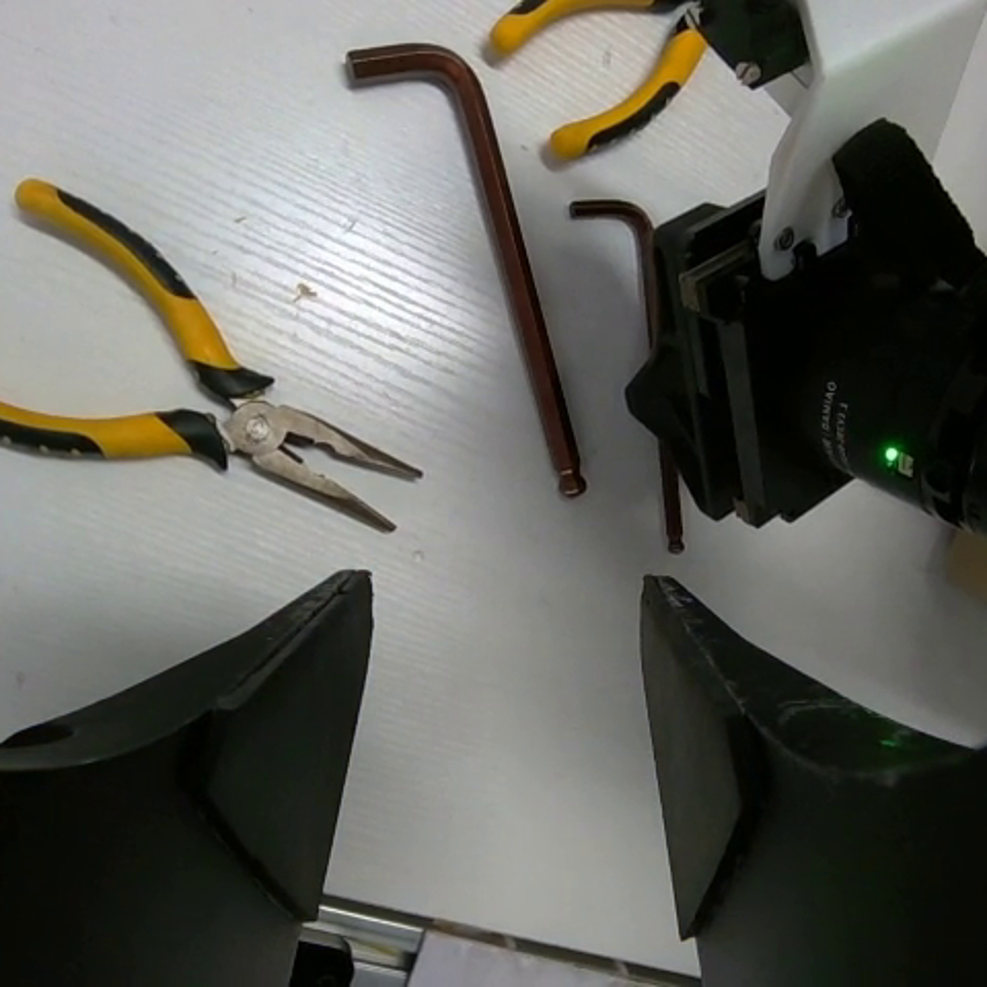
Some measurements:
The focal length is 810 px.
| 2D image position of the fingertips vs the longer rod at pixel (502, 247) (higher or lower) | lower |
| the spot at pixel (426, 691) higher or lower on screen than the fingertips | lower |
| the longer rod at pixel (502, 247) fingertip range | 19.2 centimetres |
